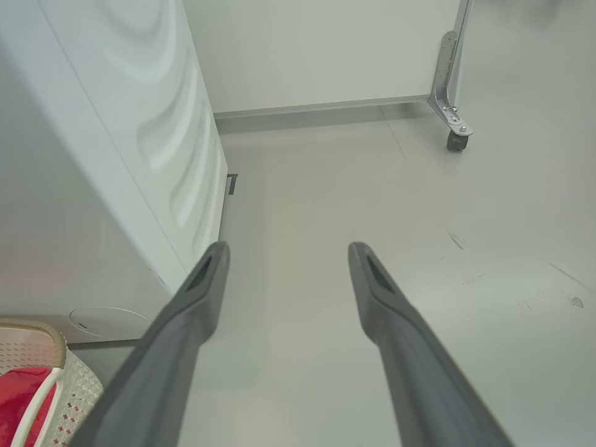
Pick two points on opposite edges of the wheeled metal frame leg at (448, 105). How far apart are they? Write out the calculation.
True span ≈ 27.1 cm
Edges: (440, 47), (455, 151)
Span in the image = √((455 - 440)² + (151 - 47)²) = 105 px
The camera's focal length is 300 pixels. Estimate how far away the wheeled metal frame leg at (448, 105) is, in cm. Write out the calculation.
Distance = focal length × true span / span in the image = 300 × 27.1 / 105 = 77.4 cm
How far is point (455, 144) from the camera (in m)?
0.77
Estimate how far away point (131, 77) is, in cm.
33.7
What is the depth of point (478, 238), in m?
0.59
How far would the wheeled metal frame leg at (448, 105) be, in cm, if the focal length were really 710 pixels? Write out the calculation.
Distance = focal length × true span / span in the image = 710 × 27.1 / 105 = 183.2 cm
